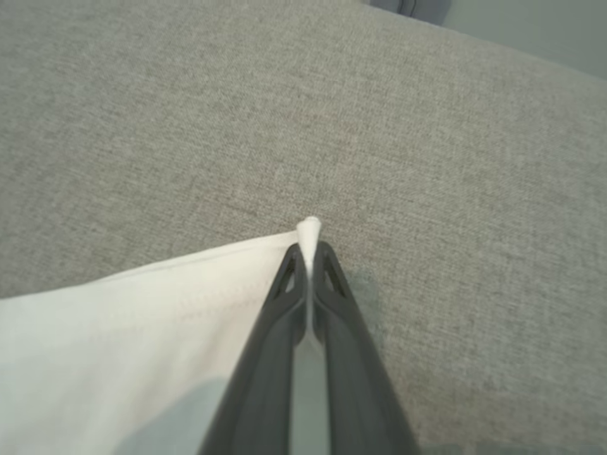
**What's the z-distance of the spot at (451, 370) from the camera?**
I'd say 9.4 centimeters.

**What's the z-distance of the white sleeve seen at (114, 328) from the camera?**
I'd say 9.1 centimeters.

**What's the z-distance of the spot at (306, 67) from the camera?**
I'd say 12.4 centimeters.

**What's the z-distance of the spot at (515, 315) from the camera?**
I'd say 9.9 centimeters.

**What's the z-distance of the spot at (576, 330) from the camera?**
I'd say 9.9 centimeters.

